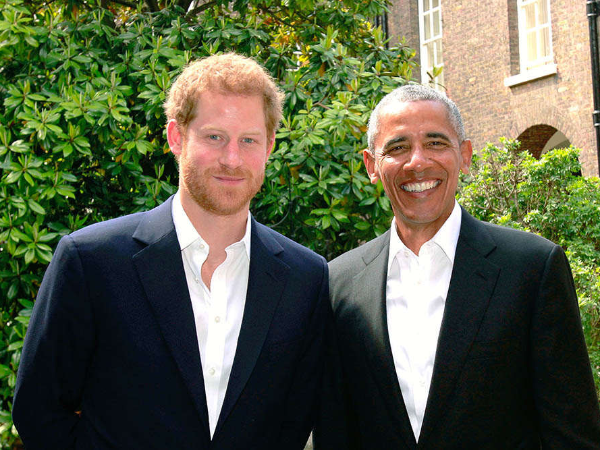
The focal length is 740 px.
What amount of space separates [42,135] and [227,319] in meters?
2.14

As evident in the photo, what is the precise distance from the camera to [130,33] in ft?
15.8

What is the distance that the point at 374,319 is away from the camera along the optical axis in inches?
101

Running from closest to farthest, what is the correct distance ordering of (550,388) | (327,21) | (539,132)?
(550,388) → (327,21) → (539,132)

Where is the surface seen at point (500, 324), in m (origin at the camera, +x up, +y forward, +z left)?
(-0.33, 2.42, -0.66)

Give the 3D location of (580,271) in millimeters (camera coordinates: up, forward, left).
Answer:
(-316, 4985, -1905)

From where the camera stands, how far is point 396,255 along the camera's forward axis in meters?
2.71

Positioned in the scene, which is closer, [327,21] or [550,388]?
[550,388]

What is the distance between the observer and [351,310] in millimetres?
2677

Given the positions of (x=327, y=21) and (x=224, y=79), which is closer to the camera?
(x=224, y=79)

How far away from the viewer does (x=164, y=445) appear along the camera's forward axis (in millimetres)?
2317

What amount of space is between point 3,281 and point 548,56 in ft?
43.5

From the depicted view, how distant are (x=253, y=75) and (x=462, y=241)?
941 millimetres

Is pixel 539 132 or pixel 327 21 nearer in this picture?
pixel 327 21

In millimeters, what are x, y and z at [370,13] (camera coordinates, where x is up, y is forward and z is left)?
(1647, 5741, -546)

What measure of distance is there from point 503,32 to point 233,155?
1421cm

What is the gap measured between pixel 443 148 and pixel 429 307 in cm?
58

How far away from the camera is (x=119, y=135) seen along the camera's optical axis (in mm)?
4333

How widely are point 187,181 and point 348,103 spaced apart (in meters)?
2.19

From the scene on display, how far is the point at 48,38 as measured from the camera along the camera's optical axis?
4522 millimetres

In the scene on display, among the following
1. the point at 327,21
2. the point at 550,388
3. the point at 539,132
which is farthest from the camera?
the point at 539,132

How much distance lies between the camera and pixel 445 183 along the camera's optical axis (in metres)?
2.68

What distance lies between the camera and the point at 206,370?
2.39 metres
